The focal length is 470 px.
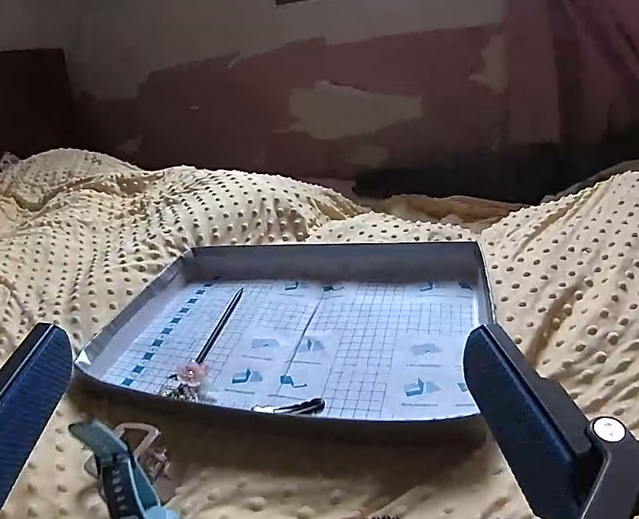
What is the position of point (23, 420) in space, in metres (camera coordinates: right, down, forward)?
(-0.060, 0.036, 0.080)

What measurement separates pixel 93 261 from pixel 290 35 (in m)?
0.925

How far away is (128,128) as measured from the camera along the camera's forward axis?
150.8 cm

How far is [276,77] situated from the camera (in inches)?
50.03

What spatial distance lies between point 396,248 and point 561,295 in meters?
0.186

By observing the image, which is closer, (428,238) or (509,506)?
(509,506)

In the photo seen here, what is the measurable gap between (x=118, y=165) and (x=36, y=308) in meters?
0.559

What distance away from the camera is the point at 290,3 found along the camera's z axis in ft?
3.842

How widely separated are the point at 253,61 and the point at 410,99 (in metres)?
0.476

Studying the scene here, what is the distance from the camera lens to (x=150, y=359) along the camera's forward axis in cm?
42.5

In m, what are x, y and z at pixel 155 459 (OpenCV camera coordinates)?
(-0.107, 0.141, 0.287)

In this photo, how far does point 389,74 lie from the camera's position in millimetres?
1164

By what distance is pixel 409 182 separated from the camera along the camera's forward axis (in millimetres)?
1193

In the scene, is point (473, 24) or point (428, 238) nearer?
point (428, 238)

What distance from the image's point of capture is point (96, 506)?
259 mm

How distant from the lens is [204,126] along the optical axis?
1404 millimetres

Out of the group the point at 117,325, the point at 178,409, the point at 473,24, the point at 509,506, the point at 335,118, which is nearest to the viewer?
the point at 509,506

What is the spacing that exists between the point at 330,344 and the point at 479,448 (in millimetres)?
172

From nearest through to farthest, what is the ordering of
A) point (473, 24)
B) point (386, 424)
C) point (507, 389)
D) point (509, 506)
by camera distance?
point (507, 389) → point (509, 506) → point (386, 424) → point (473, 24)

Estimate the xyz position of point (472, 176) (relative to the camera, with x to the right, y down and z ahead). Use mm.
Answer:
(387, -197, 1121)

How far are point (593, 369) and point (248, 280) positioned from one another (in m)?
0.376

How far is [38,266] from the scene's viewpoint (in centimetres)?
54.4
